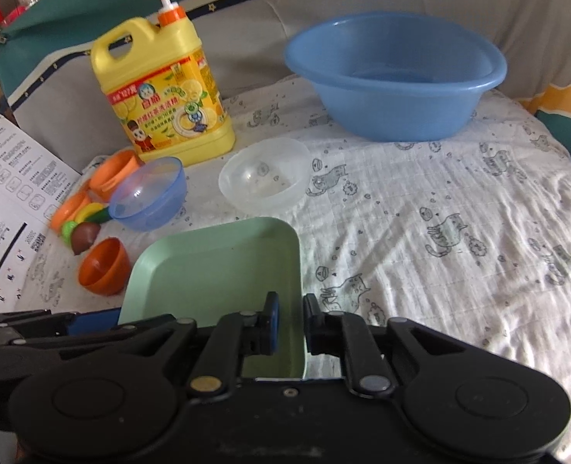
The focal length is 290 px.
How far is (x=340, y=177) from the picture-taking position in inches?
11.12

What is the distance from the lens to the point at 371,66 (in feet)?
1.263

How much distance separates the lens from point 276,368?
13.6 centimetres

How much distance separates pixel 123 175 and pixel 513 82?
0.648m

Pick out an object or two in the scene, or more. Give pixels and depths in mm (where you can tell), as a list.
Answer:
- printed sheet [0, 191]
- translucent blue bowl [151, 195]
- large blue basin [394, 75]: 379 mm
- orange bowl [104, 265]
- yellow detergent bottle [162, 91]: 296 mm
- pale green square plate [220, 269]: 189 mm

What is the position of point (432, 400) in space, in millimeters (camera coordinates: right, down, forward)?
(30, 35, 46)

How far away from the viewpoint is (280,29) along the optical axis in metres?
0.382

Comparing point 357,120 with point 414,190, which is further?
point 357,120

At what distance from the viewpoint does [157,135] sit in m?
0.342

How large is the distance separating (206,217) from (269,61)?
28.7cm

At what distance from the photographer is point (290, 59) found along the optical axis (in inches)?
11.06

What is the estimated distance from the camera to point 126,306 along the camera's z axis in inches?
6.79

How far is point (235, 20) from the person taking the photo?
1.238 ft

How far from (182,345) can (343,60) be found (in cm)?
43.2

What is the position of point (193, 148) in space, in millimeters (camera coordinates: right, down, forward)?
(-122, -110, 357)

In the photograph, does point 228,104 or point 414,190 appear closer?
point 414,190

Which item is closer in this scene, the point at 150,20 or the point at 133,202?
the point at 133,202

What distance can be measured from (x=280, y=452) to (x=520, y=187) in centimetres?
30.0
